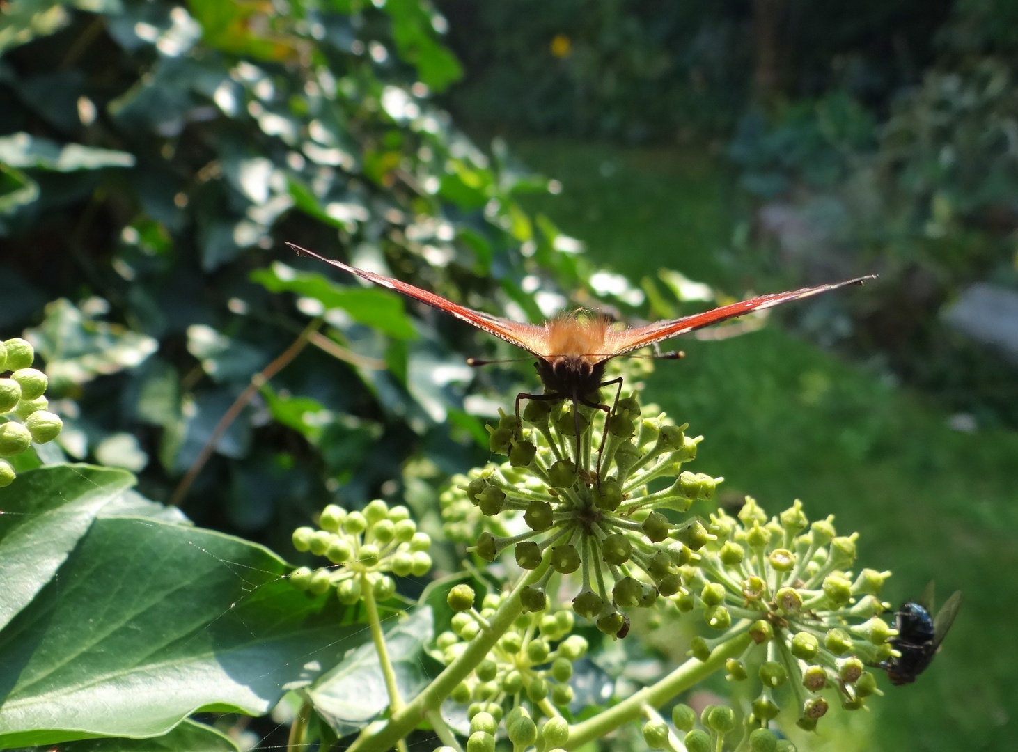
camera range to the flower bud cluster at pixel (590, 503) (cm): 11
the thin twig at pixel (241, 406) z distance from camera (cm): 21
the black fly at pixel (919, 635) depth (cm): 13
